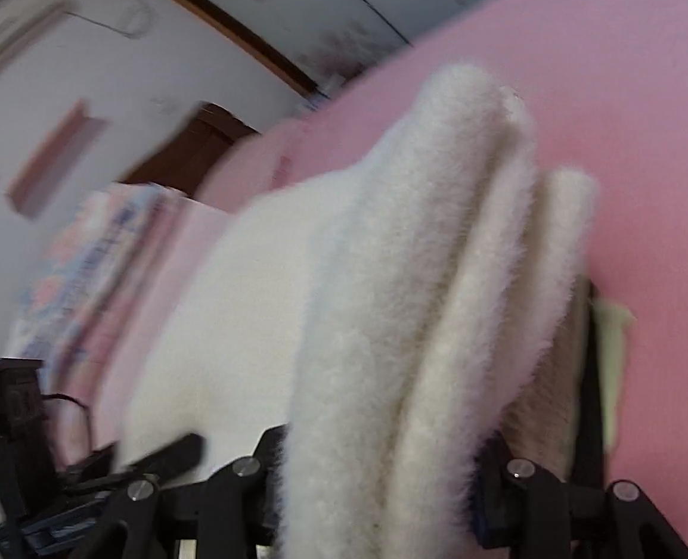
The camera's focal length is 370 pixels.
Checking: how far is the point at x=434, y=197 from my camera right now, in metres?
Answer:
About 0.082 metres from the camera.
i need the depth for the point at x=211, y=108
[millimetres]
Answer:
The point at x=211, y=108 sits about 1440 millimetres away.
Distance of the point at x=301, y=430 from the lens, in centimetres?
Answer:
About 7.2 centimetres from the camera.
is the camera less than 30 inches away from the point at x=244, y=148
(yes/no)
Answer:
no
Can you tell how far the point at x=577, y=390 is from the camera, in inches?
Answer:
Roughly 6.0 inches.
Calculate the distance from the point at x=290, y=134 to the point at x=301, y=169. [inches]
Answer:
Roughly 11.9 inches in a straight line.
